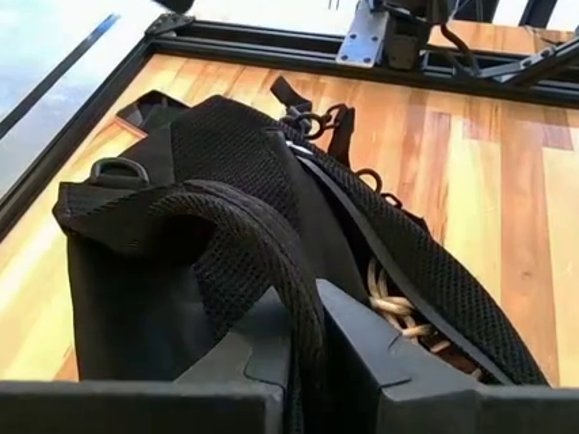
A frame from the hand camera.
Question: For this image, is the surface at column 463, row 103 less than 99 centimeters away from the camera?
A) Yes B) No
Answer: A)

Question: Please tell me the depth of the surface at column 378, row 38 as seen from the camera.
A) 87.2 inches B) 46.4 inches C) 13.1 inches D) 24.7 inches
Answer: D)

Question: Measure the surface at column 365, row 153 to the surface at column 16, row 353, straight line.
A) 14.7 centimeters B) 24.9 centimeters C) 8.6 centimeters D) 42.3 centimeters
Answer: D)

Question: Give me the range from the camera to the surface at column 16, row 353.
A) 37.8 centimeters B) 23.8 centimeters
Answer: A)

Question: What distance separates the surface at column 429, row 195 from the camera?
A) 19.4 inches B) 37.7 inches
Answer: A)

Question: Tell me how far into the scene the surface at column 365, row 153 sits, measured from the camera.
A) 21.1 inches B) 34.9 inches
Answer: A)

